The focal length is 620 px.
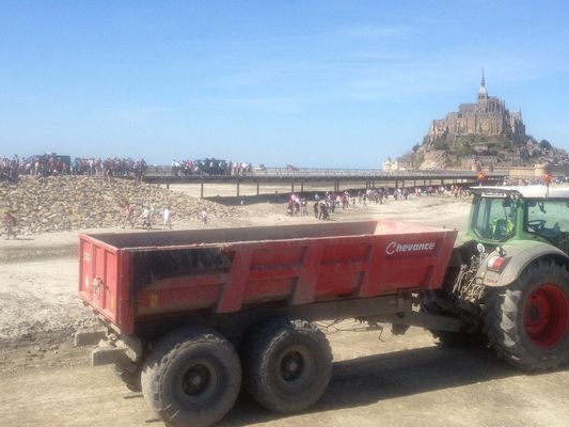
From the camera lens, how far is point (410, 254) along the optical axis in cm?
736

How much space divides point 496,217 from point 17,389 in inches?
258

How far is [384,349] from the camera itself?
8.92m

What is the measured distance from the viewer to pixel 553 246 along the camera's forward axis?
8.29 metres

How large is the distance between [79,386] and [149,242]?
6.04 feet

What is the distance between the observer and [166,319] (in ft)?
20.6

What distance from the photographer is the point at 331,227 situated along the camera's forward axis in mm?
9106

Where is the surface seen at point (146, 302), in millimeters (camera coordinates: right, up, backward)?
(-1328, -860, -5998)

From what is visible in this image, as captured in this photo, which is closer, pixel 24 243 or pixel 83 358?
pixel 83 358

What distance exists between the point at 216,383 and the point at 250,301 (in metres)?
0.93

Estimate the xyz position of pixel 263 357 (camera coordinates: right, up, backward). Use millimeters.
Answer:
(-219, -1475, -6364)

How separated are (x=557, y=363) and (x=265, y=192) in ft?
194

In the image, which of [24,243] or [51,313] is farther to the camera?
[24,243]

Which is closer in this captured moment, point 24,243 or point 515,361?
point 515,361

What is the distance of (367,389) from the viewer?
7269mm

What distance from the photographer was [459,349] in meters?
8.96

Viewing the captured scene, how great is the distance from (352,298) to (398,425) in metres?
1.58

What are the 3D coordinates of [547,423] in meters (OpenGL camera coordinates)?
(2.66, -2.13, -6.23)

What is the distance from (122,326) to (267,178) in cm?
5250

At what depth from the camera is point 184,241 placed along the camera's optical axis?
26.1 ft

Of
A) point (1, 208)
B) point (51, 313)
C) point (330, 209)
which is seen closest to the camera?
point (51, 313)

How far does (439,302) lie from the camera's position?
8.45 m

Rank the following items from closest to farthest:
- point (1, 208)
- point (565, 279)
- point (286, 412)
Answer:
point (286, 412) < point (565, 279) < point (1, 208)
